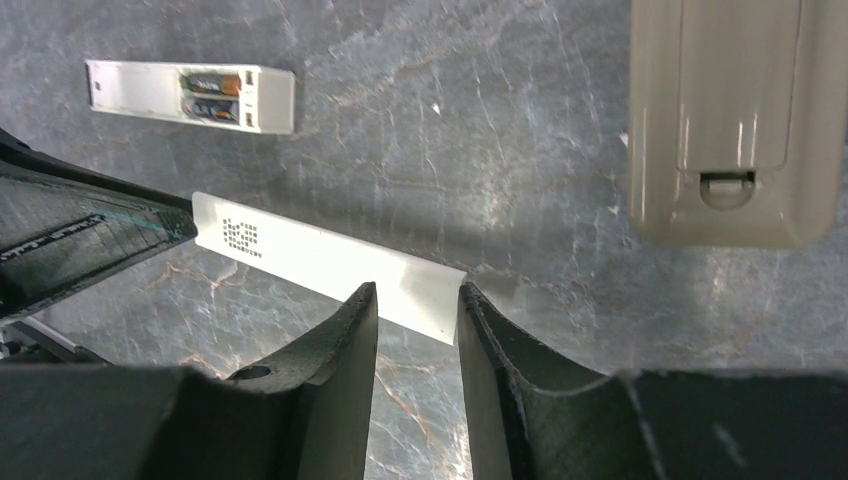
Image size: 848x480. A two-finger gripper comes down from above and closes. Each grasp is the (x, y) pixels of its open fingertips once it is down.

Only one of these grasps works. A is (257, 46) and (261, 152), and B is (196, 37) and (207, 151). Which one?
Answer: B

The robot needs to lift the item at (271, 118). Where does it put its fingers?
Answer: [[189, 46], [193, 141]]

